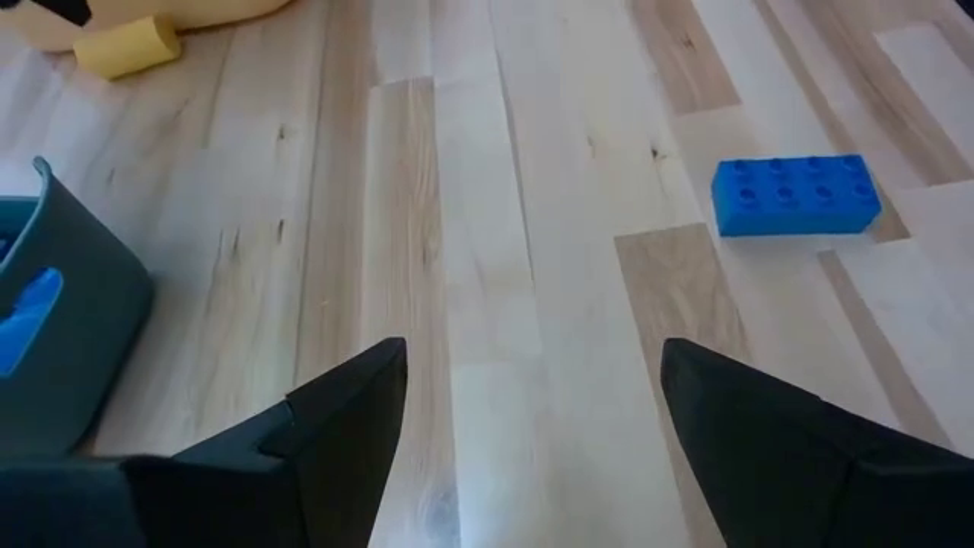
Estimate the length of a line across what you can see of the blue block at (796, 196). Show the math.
Real size ~ 3.5 cm
Edge pixels: (795, 159), (797, 233)
Size in pixels = sqrt((797 - 795)**2 + (233 - 159)**2) = 74 px
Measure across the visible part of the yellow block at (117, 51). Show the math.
Real size ~ 7.7 cm
Edge pixels: (78, 63), (176, 34)
Size in pixels = sqrt((176 - 78)**2 + (63 - 34)**2) = 102 px
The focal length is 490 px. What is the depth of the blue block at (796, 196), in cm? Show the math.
Distance = focal length * real size / size in pixels = 490 * 3.5 / 74 = 23.2 cm
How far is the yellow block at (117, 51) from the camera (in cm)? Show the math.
Distance = focal length * real size / size in pixels = 490 * 7.7 / 102 = 37.0 cm
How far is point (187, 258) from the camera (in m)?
0.281
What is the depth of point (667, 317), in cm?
22.6
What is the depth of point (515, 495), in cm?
19.9
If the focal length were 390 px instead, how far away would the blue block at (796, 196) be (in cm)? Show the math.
Distance = focal length * real size / size in pixels = 390 * 3.5 / 74 = 18.4 cm
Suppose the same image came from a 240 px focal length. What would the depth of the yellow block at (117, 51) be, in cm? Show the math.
Distance = focal length * real size / size in pixels = 240 * 7.7 / 102 = 18.1 cm
